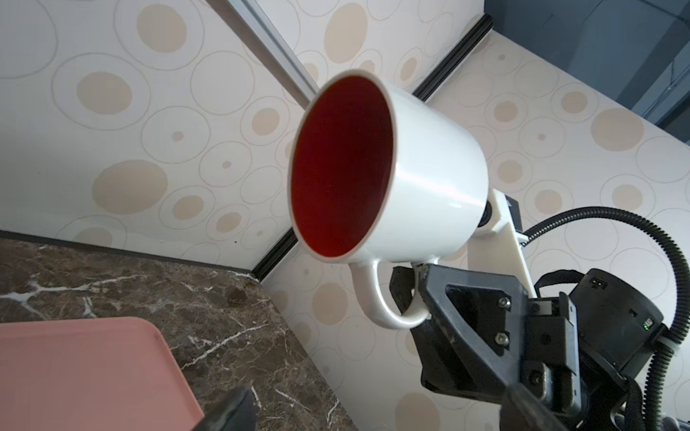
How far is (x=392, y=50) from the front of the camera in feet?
2.384

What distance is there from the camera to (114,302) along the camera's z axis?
0.491 m

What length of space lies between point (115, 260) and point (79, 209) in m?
0.088

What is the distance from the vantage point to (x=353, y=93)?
0.510 ft

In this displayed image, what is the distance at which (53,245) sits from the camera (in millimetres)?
493

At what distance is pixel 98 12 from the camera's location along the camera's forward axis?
40.0 centimetres

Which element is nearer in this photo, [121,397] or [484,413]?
[121,397]

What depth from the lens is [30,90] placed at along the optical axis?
0.410 m

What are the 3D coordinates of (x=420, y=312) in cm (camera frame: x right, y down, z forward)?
(4.1, 4.8, 16.4)

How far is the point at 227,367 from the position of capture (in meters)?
0.550

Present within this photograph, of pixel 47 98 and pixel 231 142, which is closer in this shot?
pixel 47 98

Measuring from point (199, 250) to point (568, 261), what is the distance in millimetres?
840

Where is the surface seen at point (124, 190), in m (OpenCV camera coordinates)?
(-0.359, -0.038, 0.560)

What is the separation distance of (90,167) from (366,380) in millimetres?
680

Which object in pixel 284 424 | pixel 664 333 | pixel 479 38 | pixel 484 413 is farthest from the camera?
pixel 479 38

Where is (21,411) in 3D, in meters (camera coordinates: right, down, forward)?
(-0.294, 0.168, 0.318)

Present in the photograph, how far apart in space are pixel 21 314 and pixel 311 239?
416 mm

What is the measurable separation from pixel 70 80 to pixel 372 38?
1.641ft

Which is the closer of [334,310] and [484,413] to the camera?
[484,413]

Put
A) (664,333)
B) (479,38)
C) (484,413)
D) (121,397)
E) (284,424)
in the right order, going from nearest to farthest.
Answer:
(664,333)
(121,397)
(284,424)
(484,413)
(479,38)

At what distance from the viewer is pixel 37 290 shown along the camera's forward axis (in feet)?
1.386

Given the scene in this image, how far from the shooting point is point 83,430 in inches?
13.37

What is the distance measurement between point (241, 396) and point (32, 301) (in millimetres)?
465
